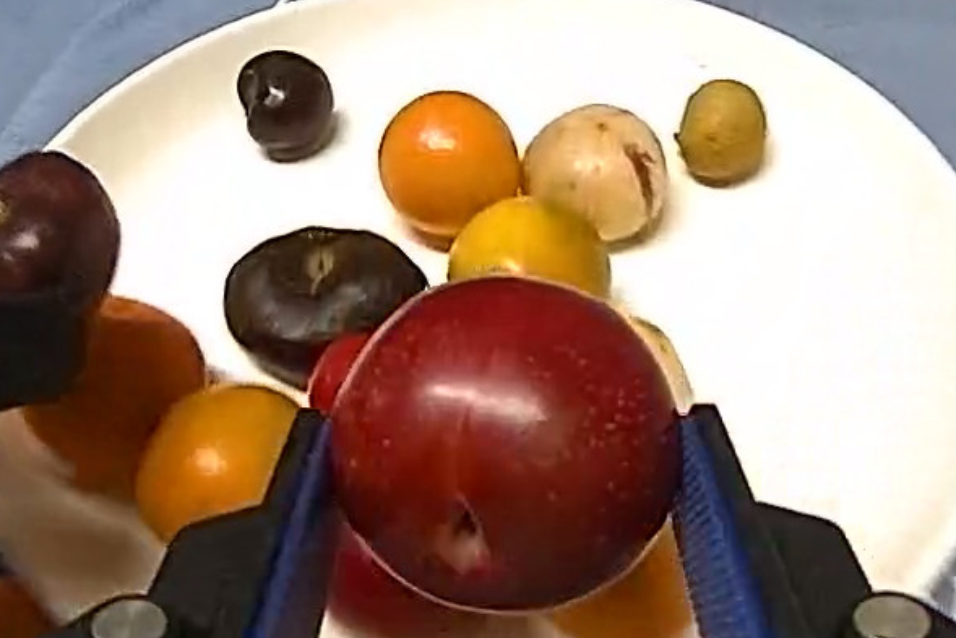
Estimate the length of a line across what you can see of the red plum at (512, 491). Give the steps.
Real size ≈ 4.0 cm
Edge pixels: (474, 277), (534, 614)
Size in the image = sqrt((534 - 474)^2 + (614 - 277)^2) = 342 px
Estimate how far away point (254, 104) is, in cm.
29.0
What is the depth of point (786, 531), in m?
0.09
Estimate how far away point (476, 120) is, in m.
0.26
